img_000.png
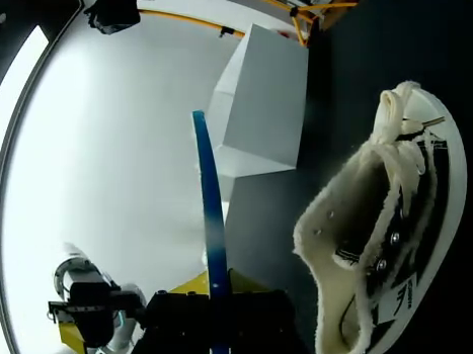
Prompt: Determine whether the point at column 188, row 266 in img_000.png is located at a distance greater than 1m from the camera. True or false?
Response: True.

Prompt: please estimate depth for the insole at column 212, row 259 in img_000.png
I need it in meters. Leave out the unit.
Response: 0.09

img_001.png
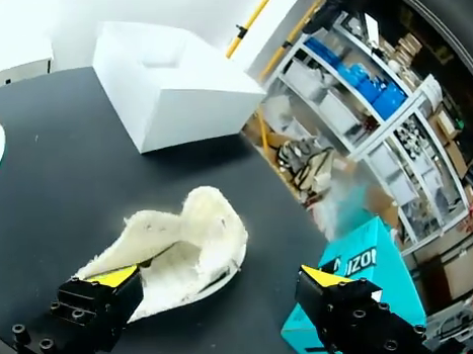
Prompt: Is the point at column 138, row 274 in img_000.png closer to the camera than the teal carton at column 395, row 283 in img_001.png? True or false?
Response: False.

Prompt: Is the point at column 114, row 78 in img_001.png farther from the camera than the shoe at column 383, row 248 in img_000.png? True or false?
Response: True.

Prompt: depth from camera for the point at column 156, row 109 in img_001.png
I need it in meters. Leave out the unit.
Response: 0.30

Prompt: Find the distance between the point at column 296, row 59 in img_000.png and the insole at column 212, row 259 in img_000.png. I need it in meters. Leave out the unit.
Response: 0.44

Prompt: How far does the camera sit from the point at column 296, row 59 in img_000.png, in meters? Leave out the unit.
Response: 0.40

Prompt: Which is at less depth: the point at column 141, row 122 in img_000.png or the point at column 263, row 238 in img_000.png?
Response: point at column 263, row 238 in img_000.png

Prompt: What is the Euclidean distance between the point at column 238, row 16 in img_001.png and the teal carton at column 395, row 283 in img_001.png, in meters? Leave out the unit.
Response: 2.05

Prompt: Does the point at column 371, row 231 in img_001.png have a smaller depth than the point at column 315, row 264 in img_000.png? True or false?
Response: False.

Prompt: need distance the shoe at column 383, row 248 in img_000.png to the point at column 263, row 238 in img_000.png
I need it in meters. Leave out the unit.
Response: 0.34

